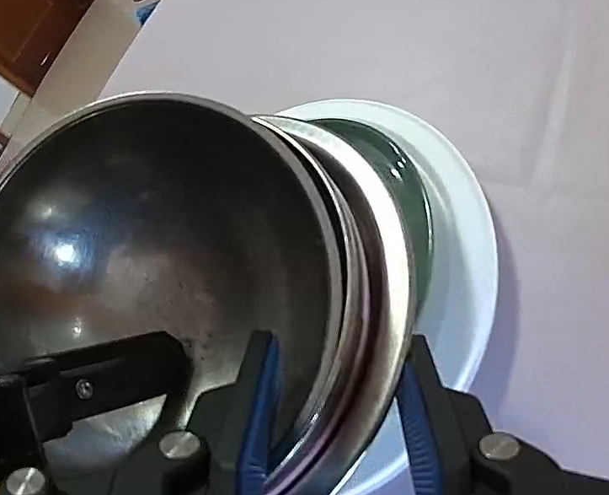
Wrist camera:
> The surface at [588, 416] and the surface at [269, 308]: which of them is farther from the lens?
The surface at [588, 416].
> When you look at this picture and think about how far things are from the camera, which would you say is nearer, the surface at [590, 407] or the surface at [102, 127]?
The surface at [102, 127].
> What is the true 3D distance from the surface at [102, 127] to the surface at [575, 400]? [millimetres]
Approx. 198 mm.
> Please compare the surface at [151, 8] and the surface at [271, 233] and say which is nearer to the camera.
The surface at [271, 233].
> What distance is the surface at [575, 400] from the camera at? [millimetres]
Approx. 180 mm.
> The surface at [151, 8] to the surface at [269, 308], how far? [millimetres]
Approx. 1280 mm.
